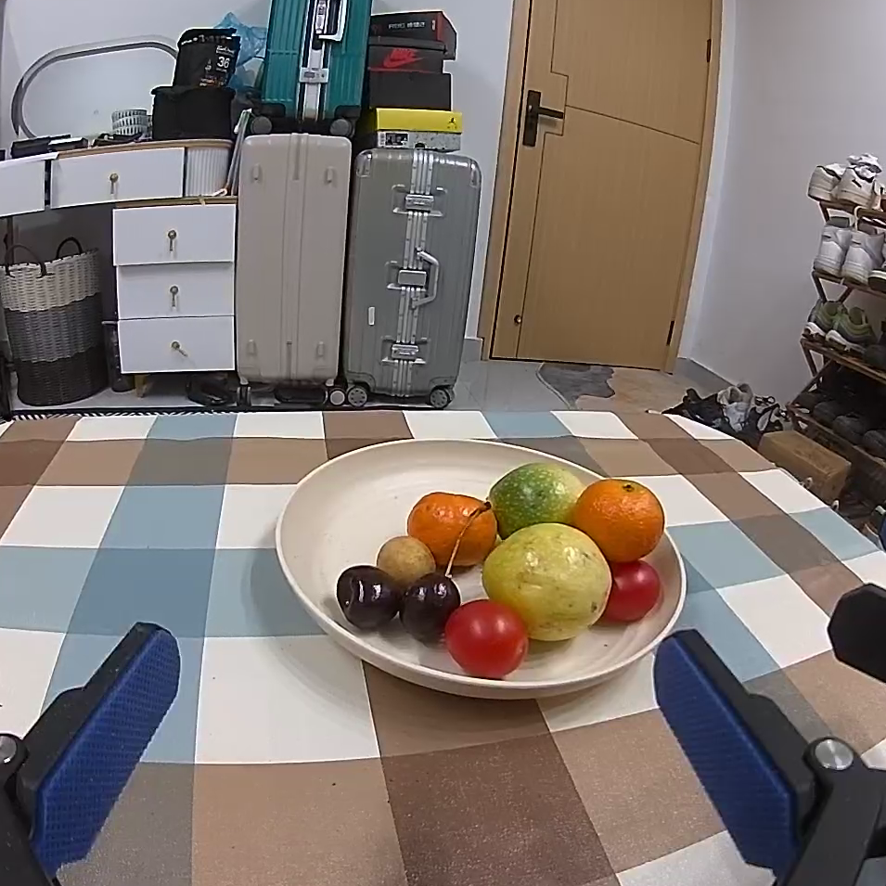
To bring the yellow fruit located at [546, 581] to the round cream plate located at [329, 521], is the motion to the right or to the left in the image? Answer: left
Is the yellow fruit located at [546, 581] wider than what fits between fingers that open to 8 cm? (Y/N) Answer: N
